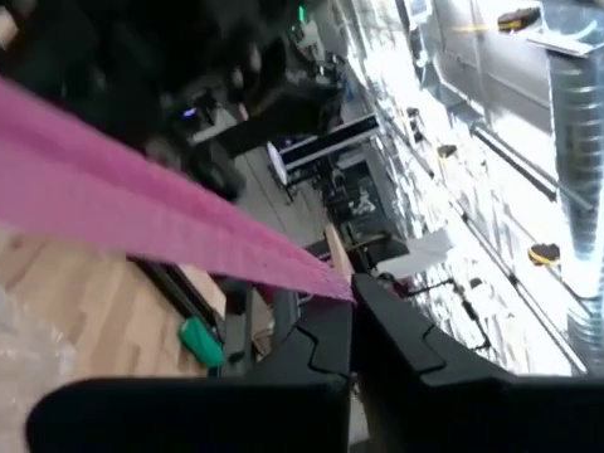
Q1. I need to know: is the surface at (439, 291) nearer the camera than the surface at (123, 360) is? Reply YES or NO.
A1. NO.

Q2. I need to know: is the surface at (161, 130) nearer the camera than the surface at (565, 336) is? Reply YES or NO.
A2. YES.

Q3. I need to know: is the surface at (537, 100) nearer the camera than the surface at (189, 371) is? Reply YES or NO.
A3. NO.

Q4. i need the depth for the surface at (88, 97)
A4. Roughly 179 mm.

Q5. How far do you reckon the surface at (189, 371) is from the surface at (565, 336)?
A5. Roughly 4803 mm.

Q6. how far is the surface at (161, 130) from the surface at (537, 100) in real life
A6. Roughly 4377 mm.

